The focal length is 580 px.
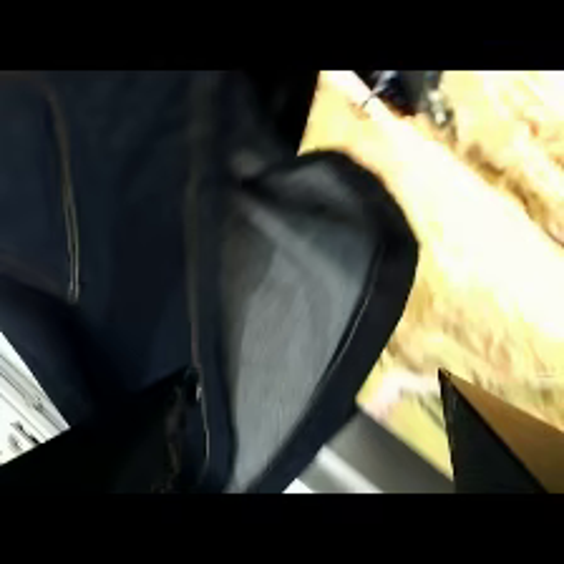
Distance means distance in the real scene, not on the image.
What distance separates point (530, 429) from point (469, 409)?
1.7cm

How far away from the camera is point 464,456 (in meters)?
0.145

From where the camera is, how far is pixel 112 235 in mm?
316

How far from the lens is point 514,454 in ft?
0.389

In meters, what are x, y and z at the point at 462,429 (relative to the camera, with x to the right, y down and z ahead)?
(0.055, 0.029, 0.146)

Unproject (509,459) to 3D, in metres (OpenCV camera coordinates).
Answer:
(0.055, 0.031, 0.121)

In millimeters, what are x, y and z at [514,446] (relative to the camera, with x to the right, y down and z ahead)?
(55, 27, 119)

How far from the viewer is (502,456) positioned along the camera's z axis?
4.91 inches

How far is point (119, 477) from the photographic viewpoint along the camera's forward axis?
119 mm

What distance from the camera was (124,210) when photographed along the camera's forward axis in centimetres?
30.6

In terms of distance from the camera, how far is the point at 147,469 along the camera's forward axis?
134 millimetres

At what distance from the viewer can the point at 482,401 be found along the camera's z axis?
0.140 m

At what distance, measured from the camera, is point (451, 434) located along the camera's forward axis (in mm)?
153
